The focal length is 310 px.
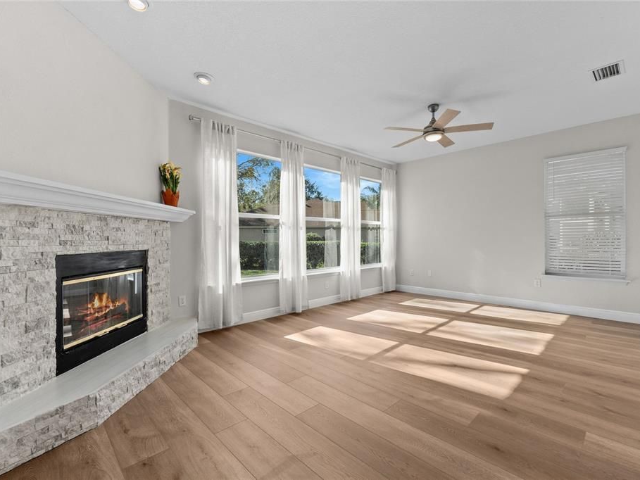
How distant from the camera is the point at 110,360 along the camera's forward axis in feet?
7.80

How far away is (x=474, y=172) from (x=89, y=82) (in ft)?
18.4

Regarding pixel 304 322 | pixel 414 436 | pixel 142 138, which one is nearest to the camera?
pixel 414 436

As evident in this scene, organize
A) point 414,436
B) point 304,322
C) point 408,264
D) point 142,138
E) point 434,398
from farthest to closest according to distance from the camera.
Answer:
point 408,264
point 304,322
point 142,138
point 434,398
point 414,436

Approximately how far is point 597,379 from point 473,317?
78.9 inches

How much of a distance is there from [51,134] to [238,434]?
2359 millimetres

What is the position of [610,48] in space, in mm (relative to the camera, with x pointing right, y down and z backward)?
(2503, -1654, -2624)

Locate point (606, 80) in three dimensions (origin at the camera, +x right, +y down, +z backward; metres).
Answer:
(2.98, -1.66, -3.16)

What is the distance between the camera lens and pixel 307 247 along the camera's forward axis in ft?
16.8

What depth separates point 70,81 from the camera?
231 centimetres

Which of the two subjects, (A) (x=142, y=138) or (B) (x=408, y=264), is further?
(B) (x=408, y=264)

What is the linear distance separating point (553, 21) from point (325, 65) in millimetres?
1822

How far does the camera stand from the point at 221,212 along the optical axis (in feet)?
12.8

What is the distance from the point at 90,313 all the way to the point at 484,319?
4.58 m

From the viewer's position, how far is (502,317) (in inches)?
174

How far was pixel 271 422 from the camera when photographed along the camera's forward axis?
6.29ft

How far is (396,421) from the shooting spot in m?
1.91

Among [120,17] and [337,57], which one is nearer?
[120,17]

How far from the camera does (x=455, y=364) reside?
9.11 feet

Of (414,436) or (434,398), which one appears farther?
(434,398)

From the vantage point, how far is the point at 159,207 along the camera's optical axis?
115 inches

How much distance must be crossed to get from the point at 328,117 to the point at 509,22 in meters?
2.26

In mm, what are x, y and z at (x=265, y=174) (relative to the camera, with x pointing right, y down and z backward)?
(-802, -964, -4513)
